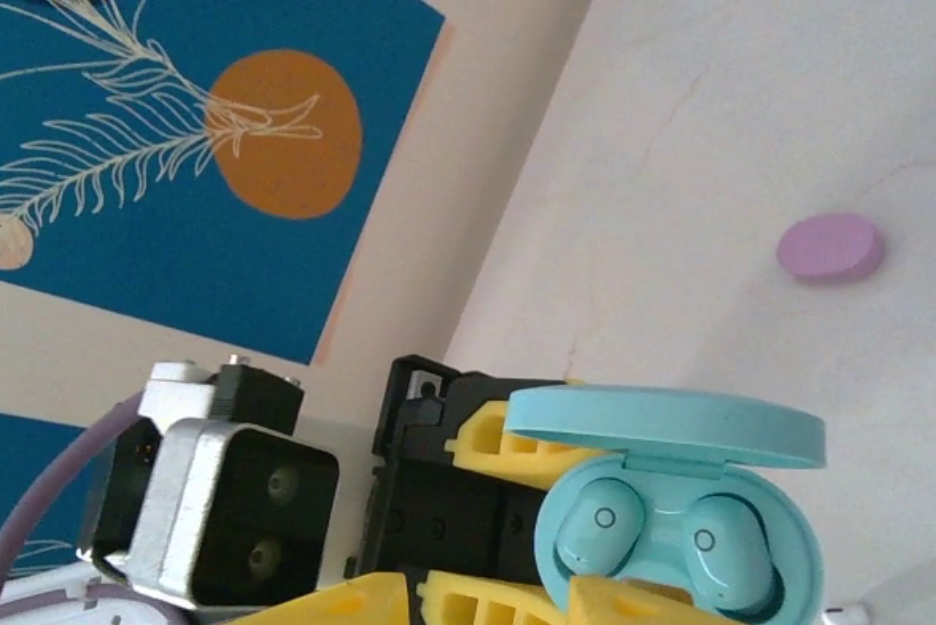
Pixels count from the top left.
Question: For 'the gripper does not have the white earbud @ column 843, row 622 on its ___ side' to be accurate in the camera view, which word goes in the blank, right or left?
Answer: left

Question: Moving the white earbud @ column 843, row 622 away from the photo's centre by pushing: which side is the pusher on, right or left?
Answer: left

